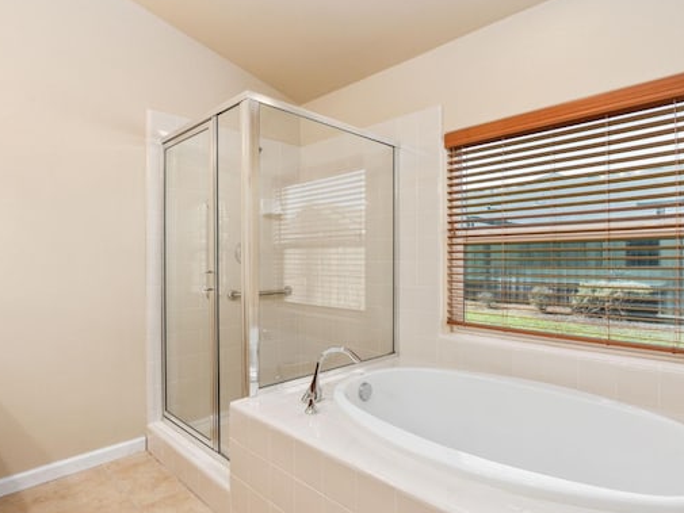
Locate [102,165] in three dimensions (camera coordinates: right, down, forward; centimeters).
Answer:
(-137, -52, 252)

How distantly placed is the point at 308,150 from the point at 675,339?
1.91m

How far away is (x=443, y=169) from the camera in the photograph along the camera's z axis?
2.43m

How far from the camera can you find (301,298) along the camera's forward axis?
7.59 feet

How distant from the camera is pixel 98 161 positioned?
2510 mm

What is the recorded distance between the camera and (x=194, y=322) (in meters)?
2.42

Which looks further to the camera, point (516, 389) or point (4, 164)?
point (4, 164)

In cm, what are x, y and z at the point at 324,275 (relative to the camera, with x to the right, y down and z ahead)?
(-10, 11, 244)

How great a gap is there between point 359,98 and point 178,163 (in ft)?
4.19

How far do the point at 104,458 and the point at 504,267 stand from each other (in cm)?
251

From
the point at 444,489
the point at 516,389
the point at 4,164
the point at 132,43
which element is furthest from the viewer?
the point at 132,43

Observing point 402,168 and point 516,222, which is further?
point 402,168

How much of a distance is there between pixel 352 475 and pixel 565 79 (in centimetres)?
193

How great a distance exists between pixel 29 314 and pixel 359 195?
1.86 m

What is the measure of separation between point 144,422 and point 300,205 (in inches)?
66.0

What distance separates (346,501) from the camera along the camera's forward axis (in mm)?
1281

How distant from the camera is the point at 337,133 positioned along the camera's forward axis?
95.7 inches

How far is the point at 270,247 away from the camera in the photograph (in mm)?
2085

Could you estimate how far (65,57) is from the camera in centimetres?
241

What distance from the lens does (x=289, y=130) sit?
2.17m

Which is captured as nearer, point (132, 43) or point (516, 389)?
point (516, 389)

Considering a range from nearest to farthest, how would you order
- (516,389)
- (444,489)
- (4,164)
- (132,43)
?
(444,489) < (516,389) < (4,164) < (132,43)

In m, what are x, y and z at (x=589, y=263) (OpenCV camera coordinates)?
(1.16, 0.03, 1.88)
